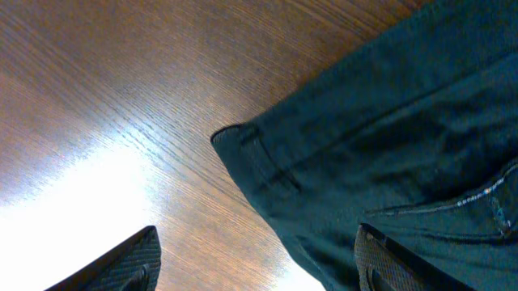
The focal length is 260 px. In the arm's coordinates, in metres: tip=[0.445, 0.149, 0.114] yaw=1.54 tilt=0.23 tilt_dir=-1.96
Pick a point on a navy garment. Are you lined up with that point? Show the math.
Navy garment: pixel (382, 149)
Going straight down, the gripper lands at: (292, 133)
Error right in the image ≈ 0.068 m
Error up in the image ≈ -0.008 m
Image right, in the arm's axes = (cos(yaw), sin(yaw)) = (cos(1.54), sin(1.54)) = (0.031, 1.000)
Image up, in the arm's axes = (-sin(yaw), cos(yaw)) = (-1.000, 0.031)
Move = error right × image right + error up × image up = 0.068 × (0.031, 1.000) + (-0.008) × (-1.000, 0.031) = (0.010, 0.068) m
New position = tip + move = (0.445, 0.149) + (0.010, 0.068) = (0.455, 0.217) m
Distance to move = √(0.010² + 0.068²) = 0.069 m
Lined up (within 0.02 m)? 0.069 ≥ 0.02, so no
